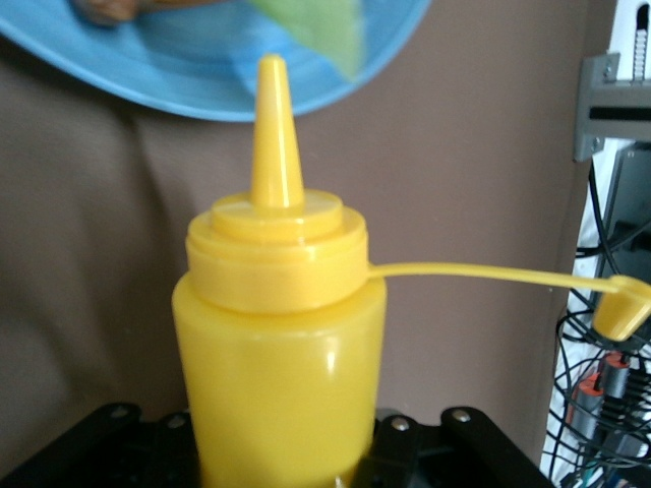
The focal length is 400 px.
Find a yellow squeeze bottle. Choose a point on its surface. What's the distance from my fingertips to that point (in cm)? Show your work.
Where the fingertips would meet: at (302, 389), depth ≈ 16.4 cm
Yellow squeeze bottle: at (279, 304), depth ≈ 8.0 cm
Forward = object depth − fingertip depth = 8.0 − 16.4 = -8.4 cm
Right of the fingertips ≈ 0.1 cm
Down from the fingertips ≈ -4.8 cm
Total distance = √(forward² + right² + down²) = √((-8.4)² + 0.1² + (-4.8)²) = 9.7 cm
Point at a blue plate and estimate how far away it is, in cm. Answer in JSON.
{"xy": [186, 61], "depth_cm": 13.7}
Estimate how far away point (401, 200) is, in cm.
23.5
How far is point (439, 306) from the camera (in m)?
0.292
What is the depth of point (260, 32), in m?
0.151
